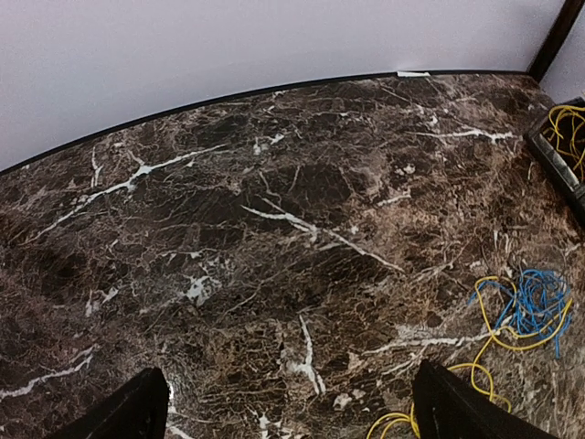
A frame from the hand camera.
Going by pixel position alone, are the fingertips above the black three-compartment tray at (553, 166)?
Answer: no
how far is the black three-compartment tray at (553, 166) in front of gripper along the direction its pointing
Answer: around 259mm
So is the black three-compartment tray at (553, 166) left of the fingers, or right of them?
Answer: right
